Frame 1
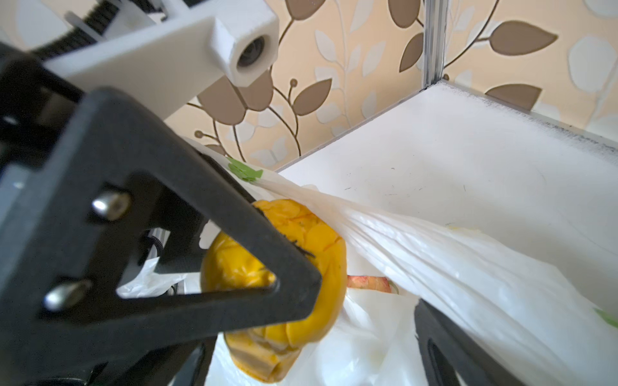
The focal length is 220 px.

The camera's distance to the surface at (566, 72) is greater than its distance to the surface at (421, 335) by 25.5 cm.
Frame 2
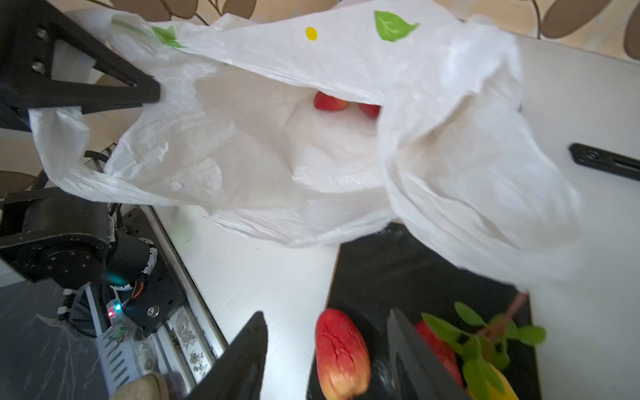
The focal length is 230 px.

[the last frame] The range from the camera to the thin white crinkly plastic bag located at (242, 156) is 26.3 cm.
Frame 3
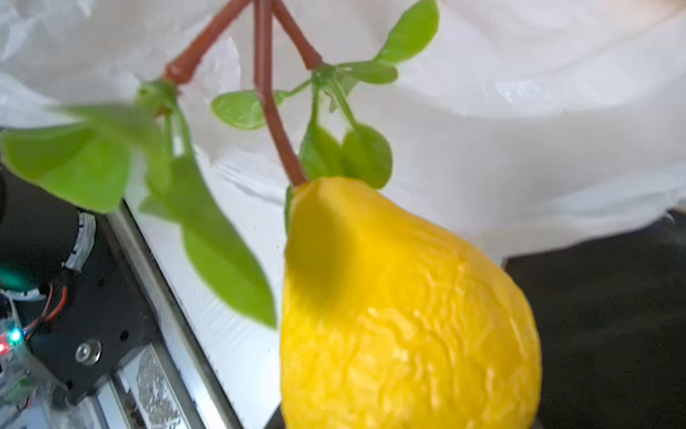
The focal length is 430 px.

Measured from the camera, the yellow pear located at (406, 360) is 7.2 cm away.
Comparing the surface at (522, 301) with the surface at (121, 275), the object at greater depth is the surface at (121, 275).
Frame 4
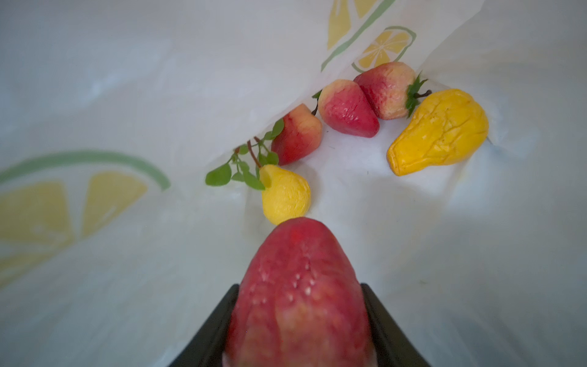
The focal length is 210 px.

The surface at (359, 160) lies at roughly 23.7 cm from the camera.
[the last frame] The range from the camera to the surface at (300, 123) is 23.2 cm.
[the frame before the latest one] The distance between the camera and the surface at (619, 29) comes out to 25.4 cm.
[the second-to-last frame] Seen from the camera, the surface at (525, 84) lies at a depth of 26.4 cm.
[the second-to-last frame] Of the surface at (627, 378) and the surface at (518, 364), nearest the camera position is the surface at (518, 364).
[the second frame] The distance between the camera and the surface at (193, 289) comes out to 32.3 cm.
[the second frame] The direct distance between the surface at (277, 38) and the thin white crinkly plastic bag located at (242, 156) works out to 12.0 cm.
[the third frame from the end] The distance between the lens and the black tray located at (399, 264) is 26.9 cm.
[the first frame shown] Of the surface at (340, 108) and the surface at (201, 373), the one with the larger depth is the surface at (340, 108).
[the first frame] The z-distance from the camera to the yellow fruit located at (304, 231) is 8.6 cm.
